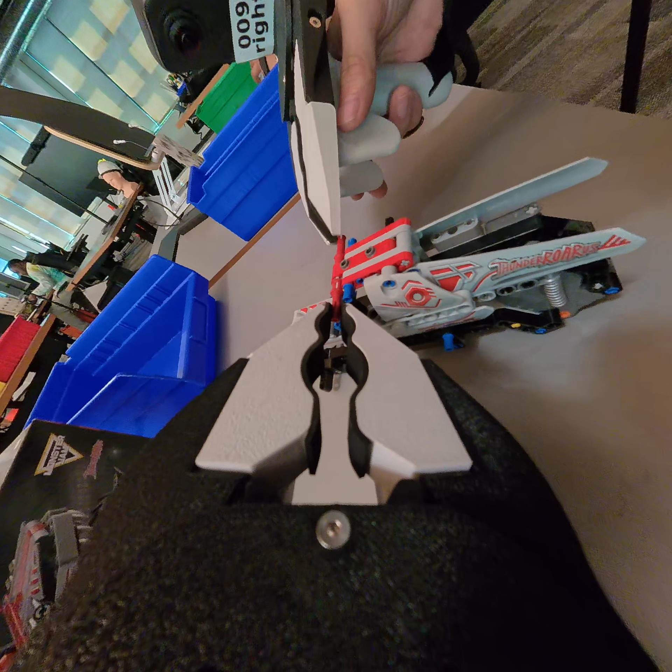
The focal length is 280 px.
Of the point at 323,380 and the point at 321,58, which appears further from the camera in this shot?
the point at 323,380

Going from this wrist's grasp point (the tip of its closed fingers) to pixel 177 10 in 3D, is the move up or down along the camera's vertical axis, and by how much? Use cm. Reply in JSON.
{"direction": "up", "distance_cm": 17.0}

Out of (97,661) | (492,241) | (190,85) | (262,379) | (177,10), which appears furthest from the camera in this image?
(190,85)

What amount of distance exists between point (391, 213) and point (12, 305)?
638.5 centimetres

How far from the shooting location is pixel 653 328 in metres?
0.136

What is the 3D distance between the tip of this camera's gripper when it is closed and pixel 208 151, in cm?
56.1

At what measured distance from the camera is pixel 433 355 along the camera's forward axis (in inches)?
7.74

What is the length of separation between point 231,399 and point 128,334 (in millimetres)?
491

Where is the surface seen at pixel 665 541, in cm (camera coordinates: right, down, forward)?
(12.6, 7.8, 10.8)

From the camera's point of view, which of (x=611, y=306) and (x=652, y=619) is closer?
(x=652, y=619)

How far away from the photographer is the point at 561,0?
4.673 feet

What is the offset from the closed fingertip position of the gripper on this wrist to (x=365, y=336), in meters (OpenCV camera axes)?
(0.011, 0.015, -0.044)

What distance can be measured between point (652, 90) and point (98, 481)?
1730 mm

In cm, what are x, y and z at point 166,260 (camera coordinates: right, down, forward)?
(-24.1, -10.6, 39.9)

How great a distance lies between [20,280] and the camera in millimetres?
3680

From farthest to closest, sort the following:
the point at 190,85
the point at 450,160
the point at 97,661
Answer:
the point at 190,85 > the point at 450,160 > the point at 97,661

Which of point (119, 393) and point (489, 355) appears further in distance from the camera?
point (119, 393)

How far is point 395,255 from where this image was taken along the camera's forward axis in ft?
0.418

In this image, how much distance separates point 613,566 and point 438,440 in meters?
0.115

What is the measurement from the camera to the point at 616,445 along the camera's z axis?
4.96 inches

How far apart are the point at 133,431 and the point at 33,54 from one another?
8281 mm

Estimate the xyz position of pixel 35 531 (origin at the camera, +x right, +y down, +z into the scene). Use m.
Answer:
(-0.176, 0.115, 0.165)

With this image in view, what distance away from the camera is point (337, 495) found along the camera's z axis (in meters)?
0.192

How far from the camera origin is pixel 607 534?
0.382 ft

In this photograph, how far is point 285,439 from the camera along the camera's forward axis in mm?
70

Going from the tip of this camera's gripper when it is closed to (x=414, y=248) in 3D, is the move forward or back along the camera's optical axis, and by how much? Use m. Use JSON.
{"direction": "back", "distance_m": 0.020}

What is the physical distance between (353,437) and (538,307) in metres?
0.130
